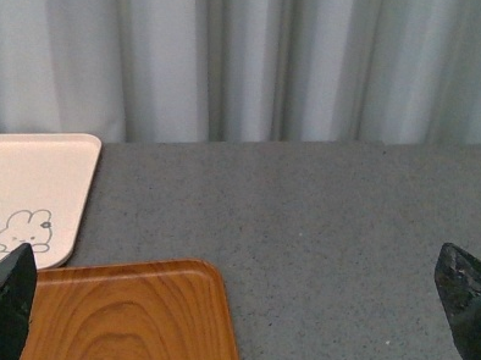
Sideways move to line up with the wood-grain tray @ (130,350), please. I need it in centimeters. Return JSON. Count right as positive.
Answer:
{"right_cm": -5.6}
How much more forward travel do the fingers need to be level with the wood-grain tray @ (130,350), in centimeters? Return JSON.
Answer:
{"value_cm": 19.0}
